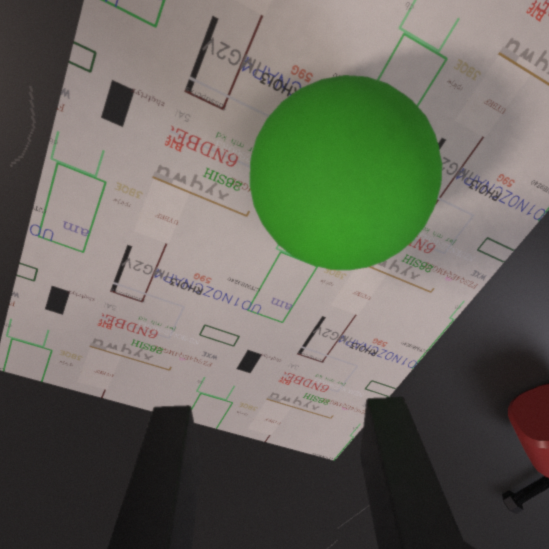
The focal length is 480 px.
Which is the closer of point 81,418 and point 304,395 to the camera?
point 304,395

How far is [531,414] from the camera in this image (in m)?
0.203

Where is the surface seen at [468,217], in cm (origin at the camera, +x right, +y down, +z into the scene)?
(5.7, -1.7, 14.1)

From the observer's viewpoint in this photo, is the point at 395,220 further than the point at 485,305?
No

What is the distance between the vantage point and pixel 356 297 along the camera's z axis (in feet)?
0.509

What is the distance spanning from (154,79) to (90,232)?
0.156 feet

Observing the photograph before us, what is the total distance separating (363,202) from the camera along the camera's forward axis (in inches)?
3.55

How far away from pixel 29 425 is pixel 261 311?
0.415ft

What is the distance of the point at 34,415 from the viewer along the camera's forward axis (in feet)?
0.672

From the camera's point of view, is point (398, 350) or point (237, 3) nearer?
point (237, 3)

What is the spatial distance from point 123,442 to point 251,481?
0.067 meters

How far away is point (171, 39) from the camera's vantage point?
112 mm

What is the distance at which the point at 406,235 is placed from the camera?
0.099 m

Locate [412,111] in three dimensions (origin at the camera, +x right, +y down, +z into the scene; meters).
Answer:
(0.027, -0.032, 0.094)

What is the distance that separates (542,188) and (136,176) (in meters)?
0.114

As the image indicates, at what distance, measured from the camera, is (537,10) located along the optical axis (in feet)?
0.369

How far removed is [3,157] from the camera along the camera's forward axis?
0.474ft
